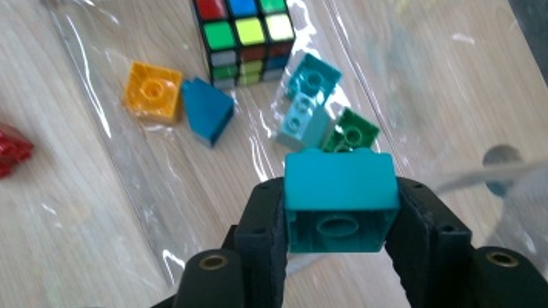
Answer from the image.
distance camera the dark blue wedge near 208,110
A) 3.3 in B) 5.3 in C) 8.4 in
C
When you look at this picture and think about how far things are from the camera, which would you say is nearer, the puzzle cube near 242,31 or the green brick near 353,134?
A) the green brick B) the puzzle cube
B
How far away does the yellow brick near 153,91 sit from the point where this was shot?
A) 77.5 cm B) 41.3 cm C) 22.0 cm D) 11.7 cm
C
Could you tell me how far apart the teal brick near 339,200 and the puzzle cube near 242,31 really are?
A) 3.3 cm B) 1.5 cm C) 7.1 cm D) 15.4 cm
D
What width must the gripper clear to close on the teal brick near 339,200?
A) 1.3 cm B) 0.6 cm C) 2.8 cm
C
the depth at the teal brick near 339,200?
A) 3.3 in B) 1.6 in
A
